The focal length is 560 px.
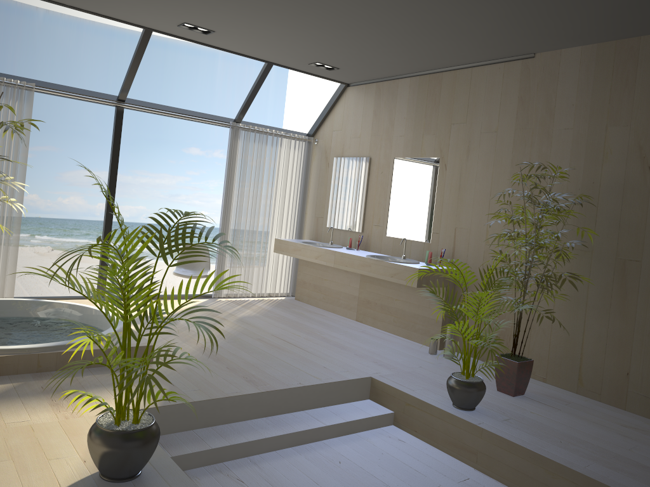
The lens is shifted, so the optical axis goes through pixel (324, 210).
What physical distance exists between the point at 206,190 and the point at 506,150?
12794mm

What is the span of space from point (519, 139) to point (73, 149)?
1333 cm

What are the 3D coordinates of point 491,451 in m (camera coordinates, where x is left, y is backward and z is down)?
(-1.00, -3.37, 1.45)

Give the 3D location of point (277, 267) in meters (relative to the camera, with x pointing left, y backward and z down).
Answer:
(0.60, -7.08, 0.72)

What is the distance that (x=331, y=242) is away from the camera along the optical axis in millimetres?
6664

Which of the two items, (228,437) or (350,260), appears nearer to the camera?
(228,437)

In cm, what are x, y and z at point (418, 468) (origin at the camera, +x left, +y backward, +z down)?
(-56, -338, 156)

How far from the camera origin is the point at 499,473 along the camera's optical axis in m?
3.32

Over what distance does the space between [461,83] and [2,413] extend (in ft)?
15.0

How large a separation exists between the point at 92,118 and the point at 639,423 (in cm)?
1484

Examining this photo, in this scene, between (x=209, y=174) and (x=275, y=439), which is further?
(x=209, y=174)

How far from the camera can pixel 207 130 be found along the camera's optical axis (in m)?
16.7

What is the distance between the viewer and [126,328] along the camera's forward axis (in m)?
2.41

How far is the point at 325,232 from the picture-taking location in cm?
703

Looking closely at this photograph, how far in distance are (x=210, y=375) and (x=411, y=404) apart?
1.40 m

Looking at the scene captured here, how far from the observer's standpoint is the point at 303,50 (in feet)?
18.3

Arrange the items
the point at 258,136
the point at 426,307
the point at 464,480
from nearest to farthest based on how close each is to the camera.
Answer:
the point at 464,480 < the point at 426,307 < the point at 258,136

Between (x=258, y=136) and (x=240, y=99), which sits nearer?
(x=258, y=136)

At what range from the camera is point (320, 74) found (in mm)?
6536

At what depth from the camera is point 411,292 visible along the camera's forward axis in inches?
221

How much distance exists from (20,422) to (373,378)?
2.36 metres

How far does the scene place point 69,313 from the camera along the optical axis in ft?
16.1

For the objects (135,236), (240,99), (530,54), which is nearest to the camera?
(135,236)
